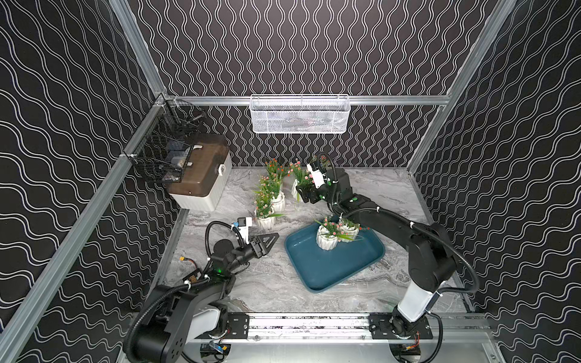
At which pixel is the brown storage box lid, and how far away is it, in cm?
(205, 161), 96.9 cm
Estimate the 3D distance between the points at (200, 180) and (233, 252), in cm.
39.0
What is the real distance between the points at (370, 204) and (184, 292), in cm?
51.6
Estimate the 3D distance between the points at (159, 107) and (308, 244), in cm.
81.0
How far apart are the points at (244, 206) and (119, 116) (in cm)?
57.0
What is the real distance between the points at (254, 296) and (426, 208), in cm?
91.2
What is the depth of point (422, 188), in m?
1.172
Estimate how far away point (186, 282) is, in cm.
50.7
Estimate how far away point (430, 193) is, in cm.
109.3
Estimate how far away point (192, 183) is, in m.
0.974
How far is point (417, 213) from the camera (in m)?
1.055
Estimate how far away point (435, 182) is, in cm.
106.0
